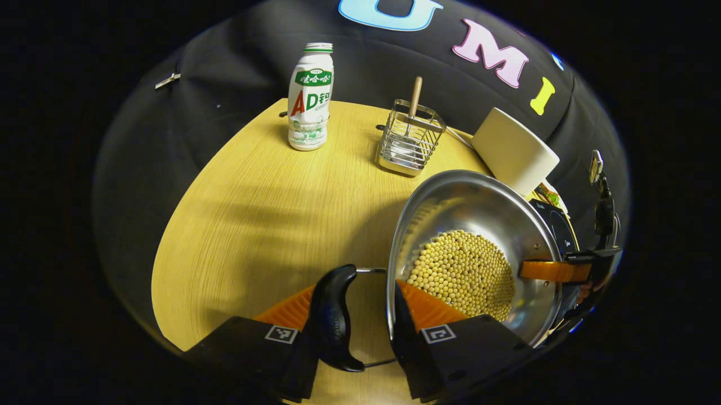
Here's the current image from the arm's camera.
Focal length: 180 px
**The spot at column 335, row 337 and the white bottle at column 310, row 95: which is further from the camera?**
The white bottle at column 310, row 95

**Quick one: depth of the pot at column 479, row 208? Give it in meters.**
~0.215 m

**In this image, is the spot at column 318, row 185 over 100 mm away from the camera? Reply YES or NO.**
YES

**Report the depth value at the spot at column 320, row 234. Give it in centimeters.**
~18.6 cm

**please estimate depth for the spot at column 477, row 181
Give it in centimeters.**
~19.5 cm

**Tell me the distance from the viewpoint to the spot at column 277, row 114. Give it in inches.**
~13.5 in

